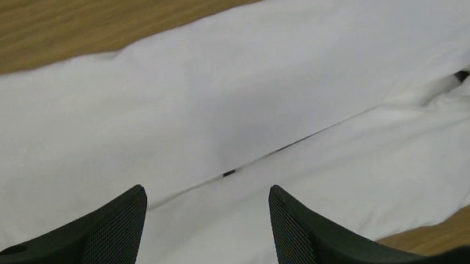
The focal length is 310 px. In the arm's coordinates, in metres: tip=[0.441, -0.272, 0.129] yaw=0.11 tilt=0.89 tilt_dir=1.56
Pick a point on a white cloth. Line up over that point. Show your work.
White cloth: at (203, 97)
Going straight down, the gripper lands at: (192, 177)
Error right in the image ≈ 0.009 m
Error up in the image ≈ 0.063 m
Image right, in the arm's axes = (cos(yaw), sin(yaw)) = (cos(0.11), sin(0.11)) = (0.994, 0.110)
Image up, in the arm's axes = (-sin(yaw), cos(yaw)) = (-0.110, 0.994)
Move = error right × image right + error up × image up = 0.009 × (0.994, 0.110) + 0.063 × (-0.110, 0.994) = (0.002, 0.064) m
Goal = tip + move = (0.441, -0.272) + (0.002, 0.064) = (0.443, -0.208) m
Distance to move = √(0.002² + 0.064²) = 0.064 m
Lined up already (within 0.02 m)? 0.064 ≥ 0.02, so no
